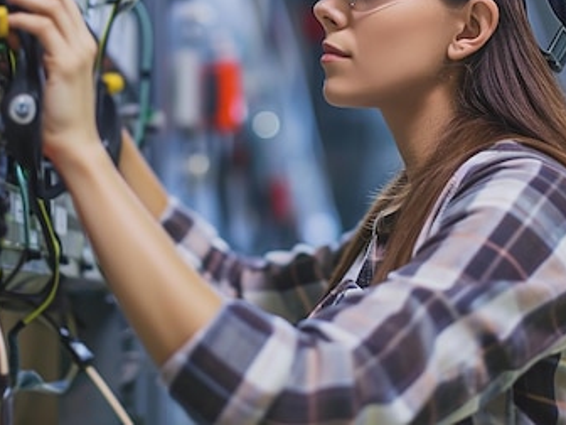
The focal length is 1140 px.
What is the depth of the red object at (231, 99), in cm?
359.0
